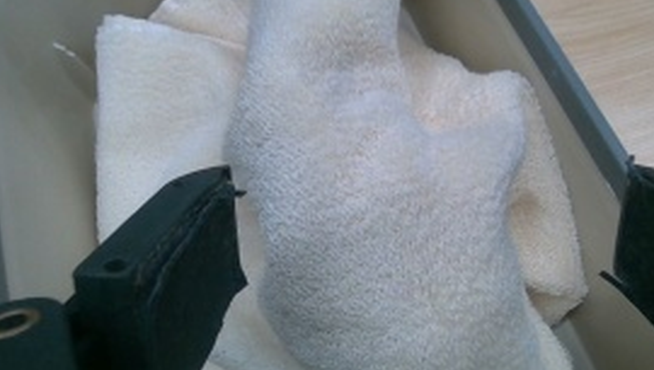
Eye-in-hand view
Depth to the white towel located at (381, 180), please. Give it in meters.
0.129
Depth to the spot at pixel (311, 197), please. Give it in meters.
0.126
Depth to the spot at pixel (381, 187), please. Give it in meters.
0.128
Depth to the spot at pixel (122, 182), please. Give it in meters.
0.228
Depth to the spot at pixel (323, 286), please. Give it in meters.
0.122
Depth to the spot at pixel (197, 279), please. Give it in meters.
0.082
